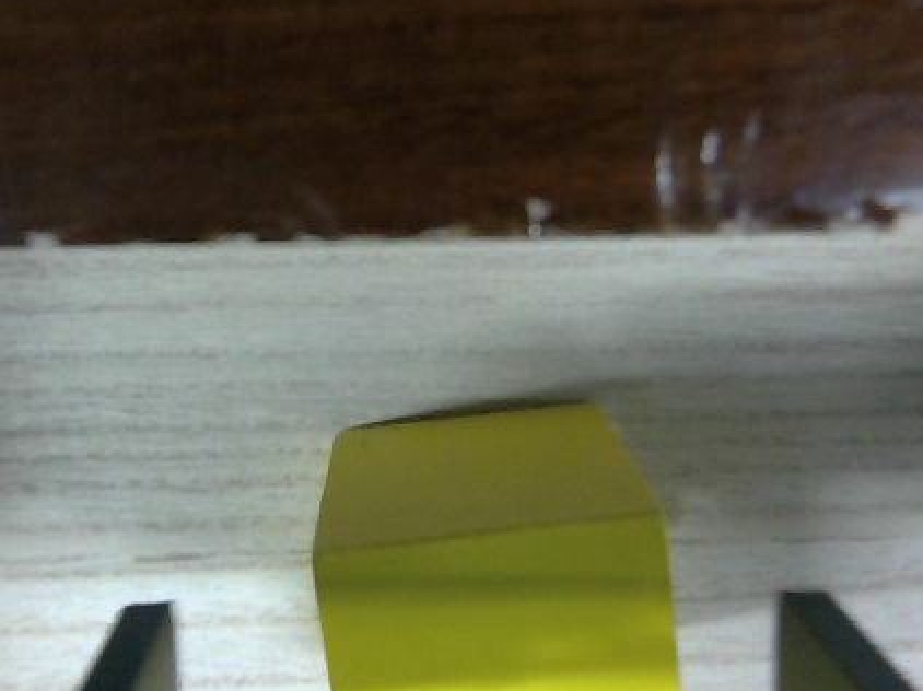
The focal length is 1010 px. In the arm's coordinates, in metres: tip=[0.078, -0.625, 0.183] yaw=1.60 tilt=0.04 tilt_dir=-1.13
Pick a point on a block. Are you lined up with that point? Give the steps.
Block: pixel (495, 608)
Going straight down, the gripper lands at: (469, 622)
Error right in the picture: about 0.002 m
Error up in the picture: about 0.016 m
Picture right, in the arm's axes = (cos(yaw), sin(yaw)) = (cos(1.60), sin(1.60)) = (-0.029, 1.000)
Picture up, in the arm's axes = (-sin(yaw), cos(yaw)) = (-1.000, -0.029)
Move = error right * picture right + error up * picture up = 0.002 * (-0.029, 1.000) + 0.016 * (-1.000, -0.029) = (-0.016, 0.002) m
New position = tip + move = (0.078, -0.625) + (-0.016, 0.002) = (0.062, -0.623) m
Length of the move = sqrt((-0.016)^2 + 0.002^2) = 0.016 m
Lined up (within 0.02 m)? 0.016 < 0.02, so yes
